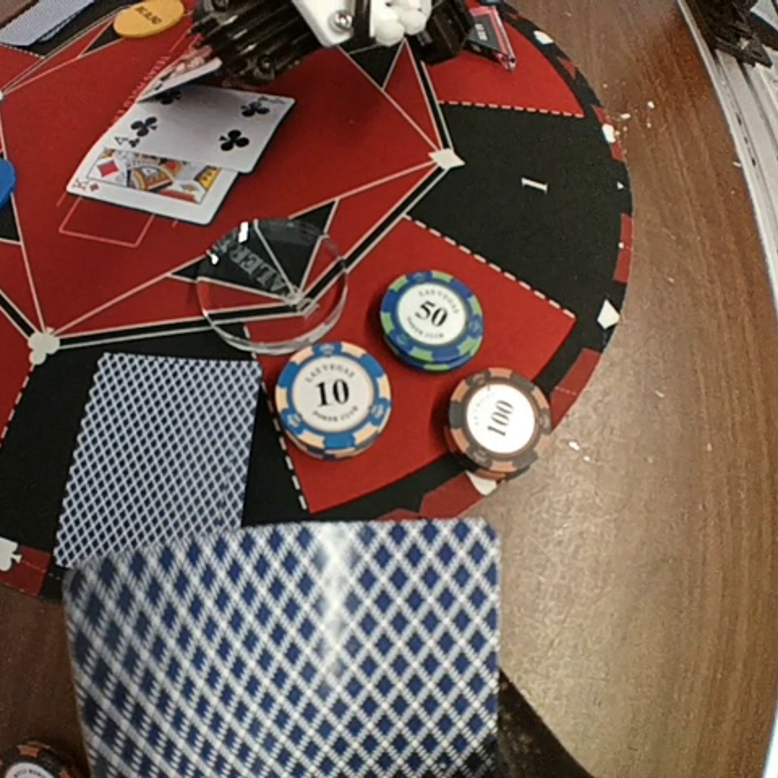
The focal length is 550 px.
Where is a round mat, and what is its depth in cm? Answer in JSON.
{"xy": [519, 243], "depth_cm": 22.9}
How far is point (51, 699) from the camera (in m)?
0.165
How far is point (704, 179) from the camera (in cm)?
25.5
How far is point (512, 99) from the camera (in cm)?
26.4
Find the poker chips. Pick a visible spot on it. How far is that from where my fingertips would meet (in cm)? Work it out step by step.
Where the fingertips would meet: at (344, 688), depth ≈ 9.3 cm
Poker chips: at (333, 399), depth ≈ 18.9 cm
Ahead = object depth - fingertip depth = 18.9 - 9.3 = 9.6 cm
Right of the fingertips ≈ -0.3 cm
Down from the fingertips ≈ -5.5 cm
Distance = √(ahead² + right² + down²) = √(9.6² + (-0.3)² + (-5.5)²) = 11.1 cm
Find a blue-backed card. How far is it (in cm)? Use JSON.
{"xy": [290, 666], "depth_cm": 5.7}
